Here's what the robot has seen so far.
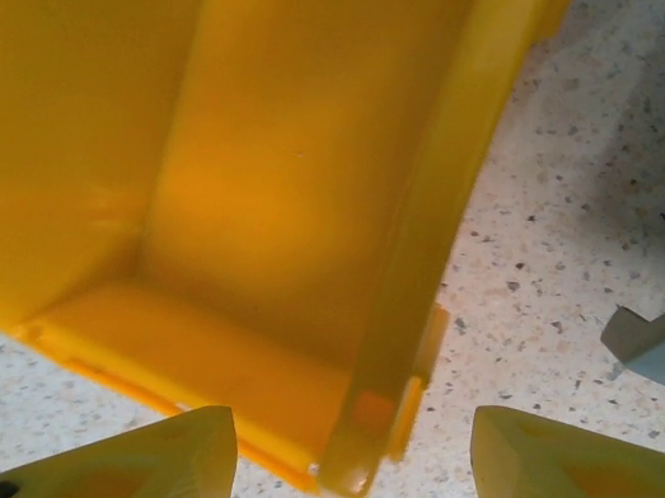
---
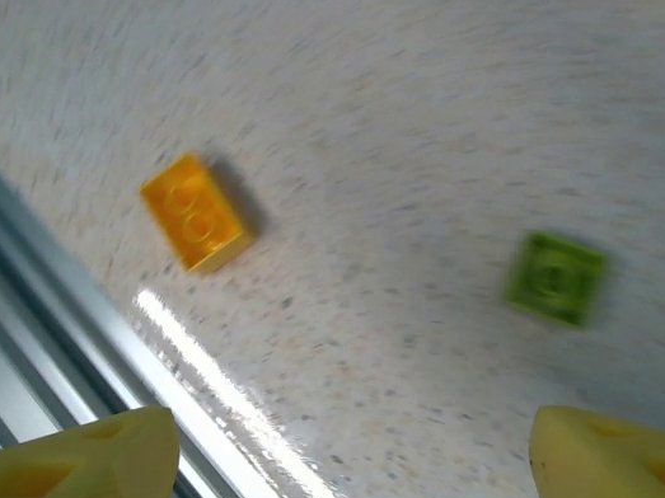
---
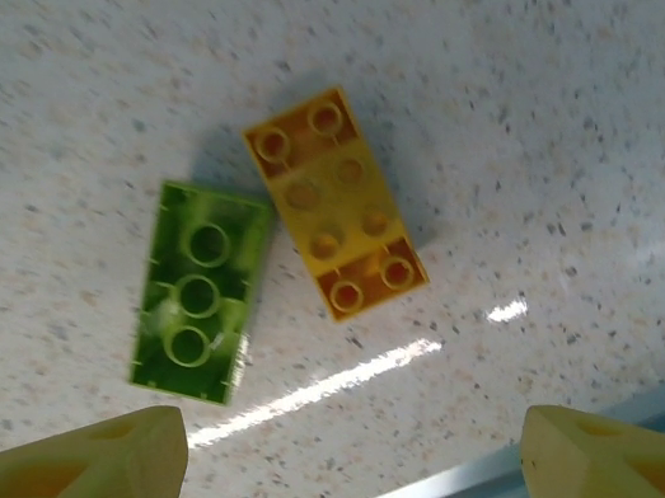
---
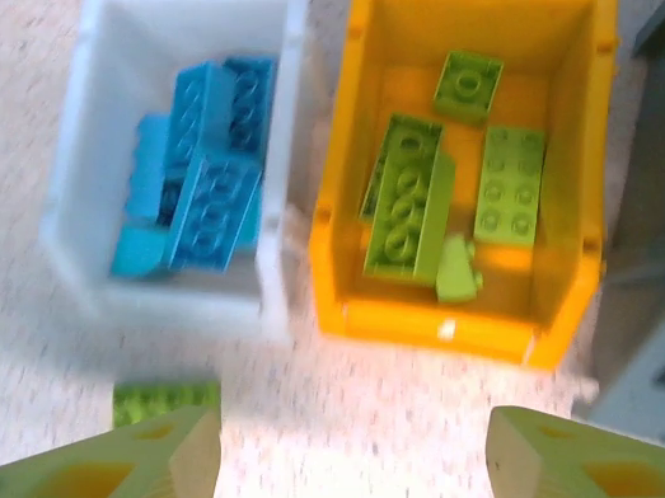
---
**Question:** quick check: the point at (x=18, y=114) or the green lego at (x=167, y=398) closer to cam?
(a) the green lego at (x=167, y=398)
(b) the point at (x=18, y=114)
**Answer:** a

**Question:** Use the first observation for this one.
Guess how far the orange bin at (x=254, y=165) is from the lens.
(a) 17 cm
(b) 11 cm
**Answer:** a

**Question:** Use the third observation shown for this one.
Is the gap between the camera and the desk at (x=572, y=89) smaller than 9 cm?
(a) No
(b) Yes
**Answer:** a

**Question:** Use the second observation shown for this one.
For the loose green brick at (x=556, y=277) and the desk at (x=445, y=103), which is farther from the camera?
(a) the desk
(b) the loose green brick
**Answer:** a

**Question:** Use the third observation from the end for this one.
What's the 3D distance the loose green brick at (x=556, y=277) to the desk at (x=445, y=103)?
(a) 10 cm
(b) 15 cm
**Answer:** a

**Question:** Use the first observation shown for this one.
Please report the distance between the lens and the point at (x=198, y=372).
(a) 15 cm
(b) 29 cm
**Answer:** a

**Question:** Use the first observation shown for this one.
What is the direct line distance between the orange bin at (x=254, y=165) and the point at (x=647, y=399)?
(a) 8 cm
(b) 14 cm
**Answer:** b

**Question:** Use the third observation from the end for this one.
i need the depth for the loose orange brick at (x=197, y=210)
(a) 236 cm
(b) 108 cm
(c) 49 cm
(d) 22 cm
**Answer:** d

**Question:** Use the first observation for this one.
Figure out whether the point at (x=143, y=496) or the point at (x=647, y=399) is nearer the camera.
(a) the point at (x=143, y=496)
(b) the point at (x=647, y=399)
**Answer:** a

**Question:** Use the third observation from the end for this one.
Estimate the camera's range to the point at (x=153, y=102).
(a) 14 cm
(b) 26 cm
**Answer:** b

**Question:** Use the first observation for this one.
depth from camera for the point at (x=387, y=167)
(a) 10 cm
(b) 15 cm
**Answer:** b

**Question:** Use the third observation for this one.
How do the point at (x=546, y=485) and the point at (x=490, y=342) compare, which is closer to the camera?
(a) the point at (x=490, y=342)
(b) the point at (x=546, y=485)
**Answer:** b

